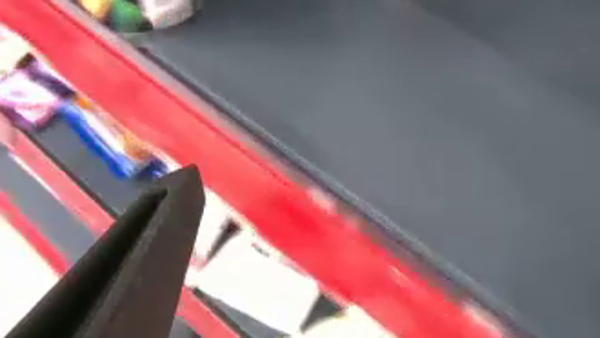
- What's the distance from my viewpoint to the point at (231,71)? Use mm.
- 327 mm or so.
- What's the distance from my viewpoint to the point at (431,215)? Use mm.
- 267 mm or so.
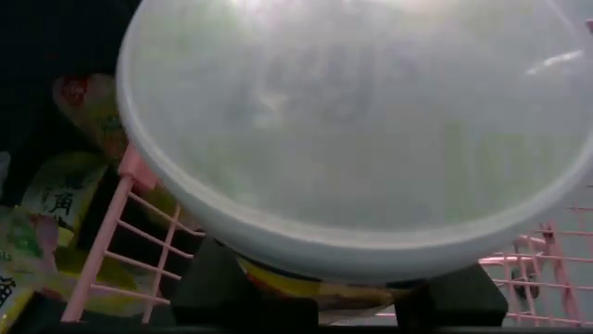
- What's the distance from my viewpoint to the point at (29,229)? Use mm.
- 238 mm or so.
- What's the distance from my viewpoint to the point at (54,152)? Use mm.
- 497 mm or so.
